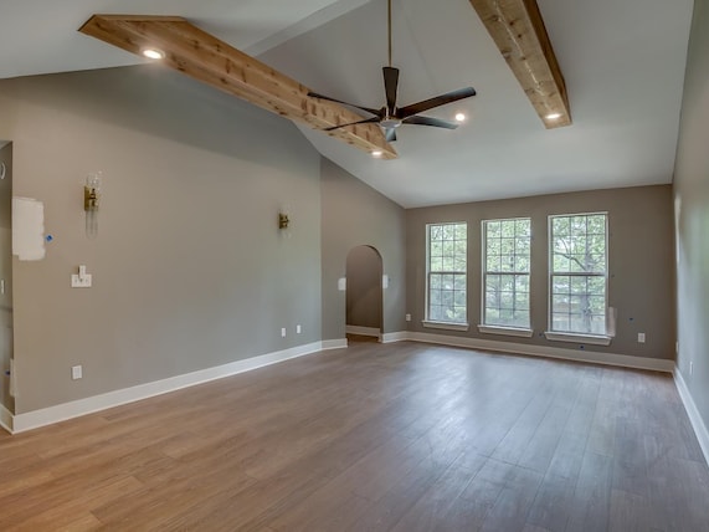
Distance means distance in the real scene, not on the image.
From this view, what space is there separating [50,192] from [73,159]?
0.36 m

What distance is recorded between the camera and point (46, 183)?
333cm

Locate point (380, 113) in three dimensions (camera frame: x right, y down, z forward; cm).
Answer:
(22, -125, 310)

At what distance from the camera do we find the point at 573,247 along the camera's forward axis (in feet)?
18.5

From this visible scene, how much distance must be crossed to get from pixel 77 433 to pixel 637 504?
403 cm

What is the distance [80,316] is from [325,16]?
338 cm

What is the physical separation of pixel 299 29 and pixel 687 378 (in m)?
4.90

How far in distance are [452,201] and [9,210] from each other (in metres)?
5.75

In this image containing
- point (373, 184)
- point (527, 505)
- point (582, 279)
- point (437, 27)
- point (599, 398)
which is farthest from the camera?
point (373, 184)

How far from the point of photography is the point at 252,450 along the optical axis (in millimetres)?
2852

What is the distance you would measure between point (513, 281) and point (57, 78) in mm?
6158

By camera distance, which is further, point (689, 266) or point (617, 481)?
point (689, 266)

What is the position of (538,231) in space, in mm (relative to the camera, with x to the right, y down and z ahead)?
(2885, -535, 5854)

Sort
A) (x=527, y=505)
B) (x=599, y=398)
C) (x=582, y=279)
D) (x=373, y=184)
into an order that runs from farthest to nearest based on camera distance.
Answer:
(x=373, y=184), (x=582, y=279), (x=599, y=398), (x=527, y=505)

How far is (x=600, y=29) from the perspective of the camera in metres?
2.94

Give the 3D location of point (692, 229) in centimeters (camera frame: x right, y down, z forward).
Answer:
(291, -32, 317)

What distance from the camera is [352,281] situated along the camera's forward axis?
8092 mm

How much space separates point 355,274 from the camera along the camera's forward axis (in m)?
8.01

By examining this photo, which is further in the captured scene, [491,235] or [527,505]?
[491,235]

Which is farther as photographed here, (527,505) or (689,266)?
(689,266)

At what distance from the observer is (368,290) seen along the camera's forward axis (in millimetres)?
7764

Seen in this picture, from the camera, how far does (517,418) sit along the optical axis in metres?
3.39

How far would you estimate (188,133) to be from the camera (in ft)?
14.3
